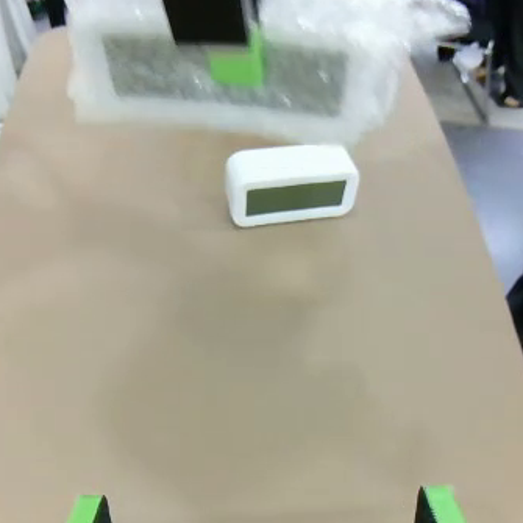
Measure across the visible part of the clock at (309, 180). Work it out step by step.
Real size ≈ 14.0 cm
Edge pixels: (226, 191), (358, 175)
Size in the image = √((358 - 226)² + (191 - 175)²) = 133 px
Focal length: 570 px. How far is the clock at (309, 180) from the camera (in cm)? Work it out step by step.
Depth = focal length · real size / size in the image = 570 · 14.0 / 133 = 60.0 cm
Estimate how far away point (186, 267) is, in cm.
58.3
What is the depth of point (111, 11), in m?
0.209
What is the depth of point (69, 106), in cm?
70.4
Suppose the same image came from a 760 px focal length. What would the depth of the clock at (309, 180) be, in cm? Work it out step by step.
Depth = focal length · real size / size in the image = 760 · 14.0 / 133 = 80.0 cm
